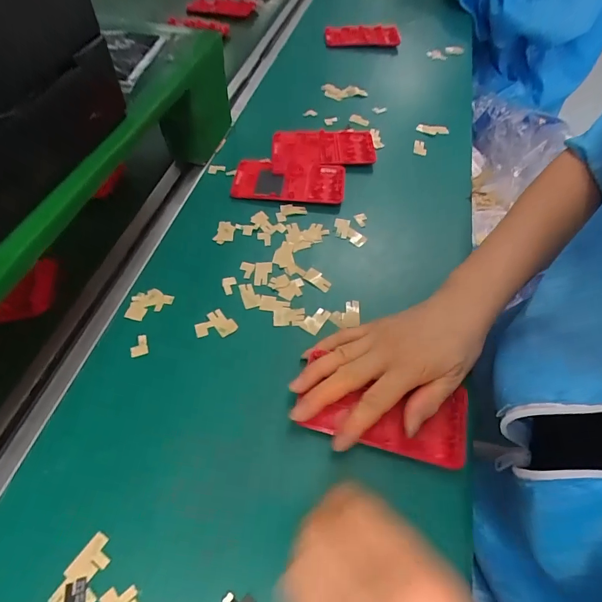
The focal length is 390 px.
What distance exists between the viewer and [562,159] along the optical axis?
346mm

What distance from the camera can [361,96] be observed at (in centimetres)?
56.1

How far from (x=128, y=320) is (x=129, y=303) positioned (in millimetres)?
17

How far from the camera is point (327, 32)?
638 mm

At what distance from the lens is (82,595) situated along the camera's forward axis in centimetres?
22.9

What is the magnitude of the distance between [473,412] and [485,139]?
27.10 inches

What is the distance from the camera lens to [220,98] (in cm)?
46.1

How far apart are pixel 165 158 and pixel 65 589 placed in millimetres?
405

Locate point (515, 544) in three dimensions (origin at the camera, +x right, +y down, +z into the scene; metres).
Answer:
(0.137, 0.155, 0.250)

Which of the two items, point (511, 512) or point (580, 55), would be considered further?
point (580, 55)

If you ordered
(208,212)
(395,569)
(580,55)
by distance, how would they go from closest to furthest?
(395,569)
(208,212)
(580,55)

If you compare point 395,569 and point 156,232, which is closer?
point 395,569

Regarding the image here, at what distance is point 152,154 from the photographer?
45.0 centimetres

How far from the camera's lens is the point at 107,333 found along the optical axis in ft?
1.064

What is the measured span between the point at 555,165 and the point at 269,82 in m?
0.568

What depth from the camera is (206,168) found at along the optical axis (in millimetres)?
458

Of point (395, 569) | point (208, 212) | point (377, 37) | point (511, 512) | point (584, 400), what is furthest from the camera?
point (377, 37)

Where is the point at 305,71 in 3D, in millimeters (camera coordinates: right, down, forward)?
(9, -412, 704)

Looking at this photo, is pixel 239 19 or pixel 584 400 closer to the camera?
pixel 584 400

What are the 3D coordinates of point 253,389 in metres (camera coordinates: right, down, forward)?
(-0.038, 0.070, 0.313)

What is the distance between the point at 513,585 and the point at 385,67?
0.704 m

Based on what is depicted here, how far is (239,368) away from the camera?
318 mm

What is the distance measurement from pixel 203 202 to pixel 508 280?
0.295m
